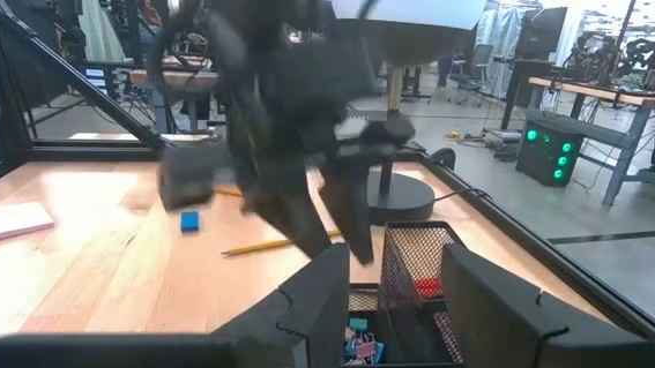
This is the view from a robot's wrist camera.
Operator: Measuring the gap starting at the yellow pencil located at column 273, row 246 and ending at the gripper, which direction would the ruler point, from the camera's view, left or right?
Robot: Right
Operator: If a grasp were aimed at the exact centre of this view, on which side of the small blue eraser located at column 191, row 220 would the gripper close, right or left?
Robot: Right
Operator: Is nudging the yellow pencil located at column 273, row 246 to the left in the camera frame the way to close the gap between it and the gripper?
Robot: No
